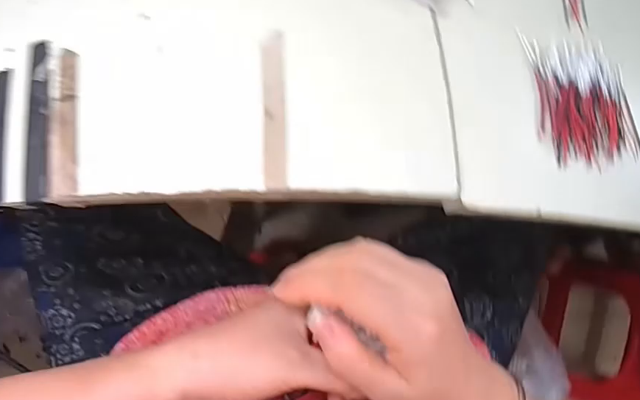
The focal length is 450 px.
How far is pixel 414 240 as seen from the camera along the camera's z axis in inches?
18.98

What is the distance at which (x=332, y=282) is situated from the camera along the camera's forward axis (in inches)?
8.79

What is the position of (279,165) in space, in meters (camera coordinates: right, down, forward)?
(-0.023, -0.020, 0.266)

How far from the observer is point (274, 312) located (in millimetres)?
252

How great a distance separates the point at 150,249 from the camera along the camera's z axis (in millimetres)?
415

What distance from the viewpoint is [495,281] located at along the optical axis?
0.459 metres

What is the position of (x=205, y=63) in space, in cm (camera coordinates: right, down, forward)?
(-6.7, -8.7, 27.0)

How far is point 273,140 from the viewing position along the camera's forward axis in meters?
0.269

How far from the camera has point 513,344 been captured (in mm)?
469

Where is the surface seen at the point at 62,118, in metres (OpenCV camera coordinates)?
(-0.157, -0.058, 0.251)

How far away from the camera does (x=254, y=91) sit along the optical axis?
0.895ft

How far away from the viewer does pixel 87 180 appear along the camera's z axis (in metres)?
0.248
